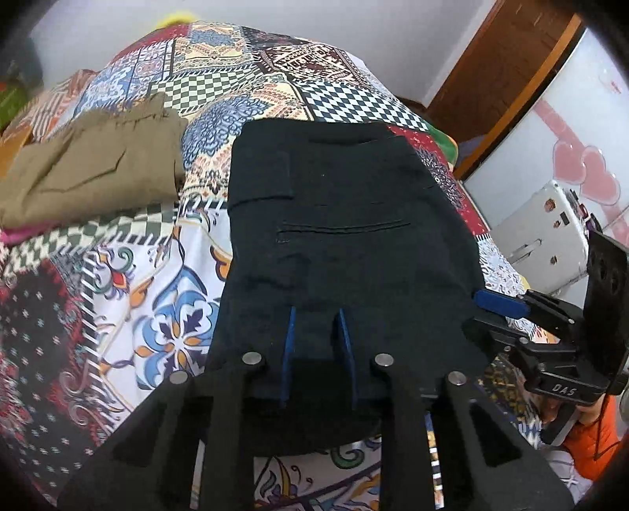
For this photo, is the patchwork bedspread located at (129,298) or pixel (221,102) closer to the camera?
patchwork bedspread located at (129,298)

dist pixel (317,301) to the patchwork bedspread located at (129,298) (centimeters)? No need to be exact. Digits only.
15

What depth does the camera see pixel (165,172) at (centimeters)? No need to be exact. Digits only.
18

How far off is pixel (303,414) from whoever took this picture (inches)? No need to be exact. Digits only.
4

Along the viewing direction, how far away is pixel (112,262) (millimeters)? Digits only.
150

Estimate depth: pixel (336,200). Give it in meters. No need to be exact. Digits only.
0.17

